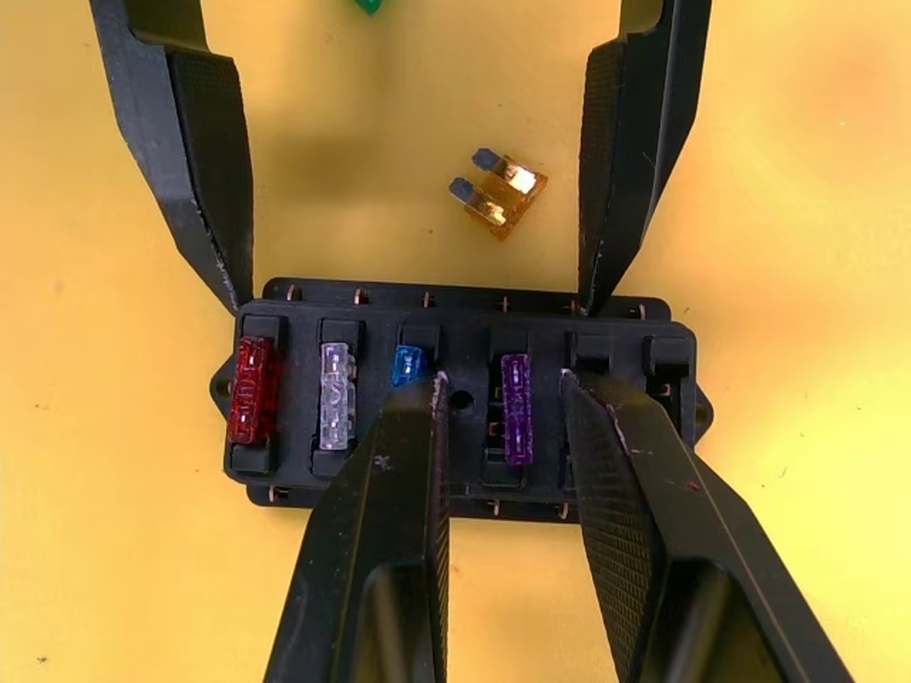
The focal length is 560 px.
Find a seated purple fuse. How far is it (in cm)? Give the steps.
Position in the image: (515, 429)
Edges: (515, 354), (519, 465)
Span in pixels = sqrt((519 - 515)**2 + (465 - 354)**2) = 111 px
True span ~ 2.0 cm
Distance from the camera = focal length * true span / span in pixels = 560 * 2.0 / 111 = 10.1 cm
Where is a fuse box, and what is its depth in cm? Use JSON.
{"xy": [459, 406], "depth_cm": 10.8}
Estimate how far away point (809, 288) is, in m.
0.132
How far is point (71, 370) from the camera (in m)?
0.130
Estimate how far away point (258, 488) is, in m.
0.122
